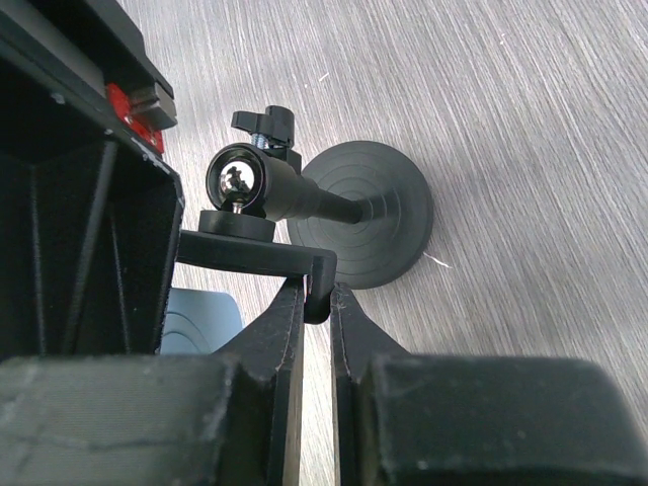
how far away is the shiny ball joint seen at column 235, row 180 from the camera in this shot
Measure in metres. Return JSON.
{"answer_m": 0.140}

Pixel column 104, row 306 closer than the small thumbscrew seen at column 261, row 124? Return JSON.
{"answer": true}

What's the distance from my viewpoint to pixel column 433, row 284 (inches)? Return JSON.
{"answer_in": 11.4}

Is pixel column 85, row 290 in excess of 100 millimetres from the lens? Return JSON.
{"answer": false}

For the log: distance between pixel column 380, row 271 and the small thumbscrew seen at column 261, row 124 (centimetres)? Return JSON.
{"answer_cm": 16.7}

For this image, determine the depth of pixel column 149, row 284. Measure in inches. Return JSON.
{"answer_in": 3.4}

